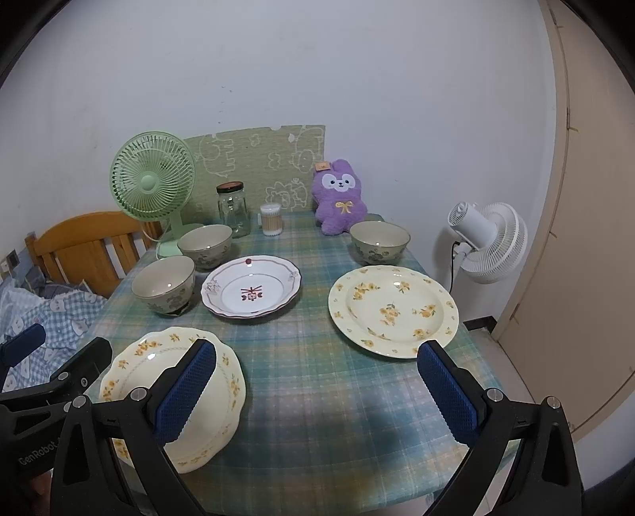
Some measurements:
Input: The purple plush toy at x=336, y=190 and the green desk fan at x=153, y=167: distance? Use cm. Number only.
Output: 44.1
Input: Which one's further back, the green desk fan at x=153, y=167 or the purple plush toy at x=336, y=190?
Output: purple plush toy
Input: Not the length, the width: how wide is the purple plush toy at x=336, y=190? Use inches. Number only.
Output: 4.7
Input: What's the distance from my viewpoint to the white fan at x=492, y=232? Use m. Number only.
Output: 0.601
